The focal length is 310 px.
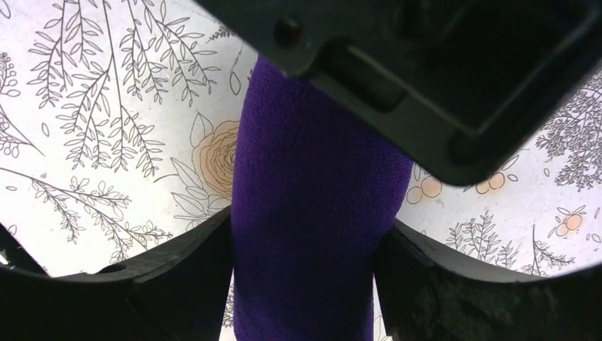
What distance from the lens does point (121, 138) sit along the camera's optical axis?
0.449 feet

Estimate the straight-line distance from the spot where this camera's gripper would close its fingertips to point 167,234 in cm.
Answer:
6.9

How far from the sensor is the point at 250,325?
0.123 metres

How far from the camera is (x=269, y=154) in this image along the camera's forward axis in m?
0.093

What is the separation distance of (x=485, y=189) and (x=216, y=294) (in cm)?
14.4

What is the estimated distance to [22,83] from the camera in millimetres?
126

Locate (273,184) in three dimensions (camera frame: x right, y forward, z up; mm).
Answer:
(-9, 96, -3)

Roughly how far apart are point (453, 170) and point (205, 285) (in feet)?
0.281

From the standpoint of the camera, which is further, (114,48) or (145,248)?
(145,248)

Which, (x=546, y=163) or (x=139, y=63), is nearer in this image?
(x=139, y=63)

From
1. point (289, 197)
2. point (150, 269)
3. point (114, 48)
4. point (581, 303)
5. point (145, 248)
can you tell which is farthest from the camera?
point (145, 248)

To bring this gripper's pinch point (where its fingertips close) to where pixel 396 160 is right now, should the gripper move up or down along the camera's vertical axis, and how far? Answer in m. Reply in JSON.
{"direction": "up", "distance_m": 0.021}

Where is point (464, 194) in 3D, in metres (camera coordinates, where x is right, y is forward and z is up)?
(0.086, 0.165, -0.011)

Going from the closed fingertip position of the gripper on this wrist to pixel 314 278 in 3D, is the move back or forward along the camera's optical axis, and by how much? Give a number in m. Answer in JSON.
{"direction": "back", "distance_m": 0.043}

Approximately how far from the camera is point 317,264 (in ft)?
0.343

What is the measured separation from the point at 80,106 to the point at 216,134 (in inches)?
2.28

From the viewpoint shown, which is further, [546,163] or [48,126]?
[546,163]

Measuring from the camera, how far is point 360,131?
87 millimetres

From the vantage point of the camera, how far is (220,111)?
13.8 centimetres

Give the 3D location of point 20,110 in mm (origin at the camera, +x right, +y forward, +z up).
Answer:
(-120, 129, 27)

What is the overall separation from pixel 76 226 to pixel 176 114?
75mm

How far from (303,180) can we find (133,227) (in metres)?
0.104

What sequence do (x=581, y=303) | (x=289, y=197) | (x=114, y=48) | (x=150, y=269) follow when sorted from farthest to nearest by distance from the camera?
1. (x=114, y=48)
2. (x=289, y=197)
3. (x=150, y=269)
4. (x=581, y=303)

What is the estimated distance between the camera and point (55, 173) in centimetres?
13.9

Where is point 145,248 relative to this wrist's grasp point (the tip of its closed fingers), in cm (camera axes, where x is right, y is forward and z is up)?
(-8.0, 0.6, -2.0)

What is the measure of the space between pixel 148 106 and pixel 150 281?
0.307ft

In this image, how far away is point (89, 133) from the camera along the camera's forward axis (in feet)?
0.442
